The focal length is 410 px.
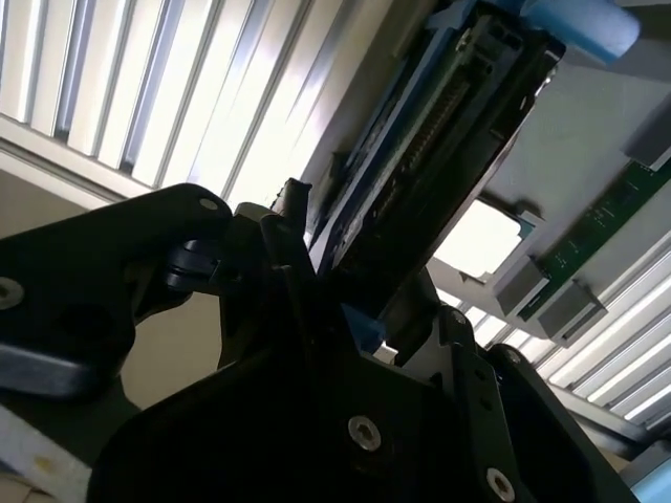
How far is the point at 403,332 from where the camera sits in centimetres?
12.3

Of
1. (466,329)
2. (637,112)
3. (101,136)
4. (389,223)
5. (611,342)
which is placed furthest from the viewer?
(611,342)

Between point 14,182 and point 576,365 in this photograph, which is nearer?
point 14,182

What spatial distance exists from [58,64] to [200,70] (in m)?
0.080

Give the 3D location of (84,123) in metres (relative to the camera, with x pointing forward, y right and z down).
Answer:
(0.241, -0.148, -0.078)

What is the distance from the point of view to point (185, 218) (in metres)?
0.092

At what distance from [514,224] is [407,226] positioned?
16.6 cm

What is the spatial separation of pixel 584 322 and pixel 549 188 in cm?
8.8

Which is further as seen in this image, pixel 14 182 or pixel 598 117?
pixel 14 182

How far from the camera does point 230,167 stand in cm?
24.9

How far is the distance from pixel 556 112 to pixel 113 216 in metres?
0.219

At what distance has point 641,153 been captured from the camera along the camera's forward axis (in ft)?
0.699

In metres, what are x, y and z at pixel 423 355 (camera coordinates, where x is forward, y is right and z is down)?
(0.107, 0.022, 0.026)

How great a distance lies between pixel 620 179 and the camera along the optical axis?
0.228 metres

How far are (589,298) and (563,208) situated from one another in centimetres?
5.9

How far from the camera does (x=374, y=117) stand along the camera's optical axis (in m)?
0.218

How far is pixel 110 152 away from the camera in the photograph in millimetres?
249

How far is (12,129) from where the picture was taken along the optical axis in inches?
9.67

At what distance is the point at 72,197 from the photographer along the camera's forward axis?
265 mm

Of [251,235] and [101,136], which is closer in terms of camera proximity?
[251,235]

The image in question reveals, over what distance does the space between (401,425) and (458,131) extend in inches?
2.24

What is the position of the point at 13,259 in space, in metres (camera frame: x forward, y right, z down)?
(0.066, -0.052, 0.001)

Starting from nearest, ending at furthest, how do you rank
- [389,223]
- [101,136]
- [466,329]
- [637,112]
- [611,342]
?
[389,223]
[466,329]
[637,112]
[101,136]
[611,342]
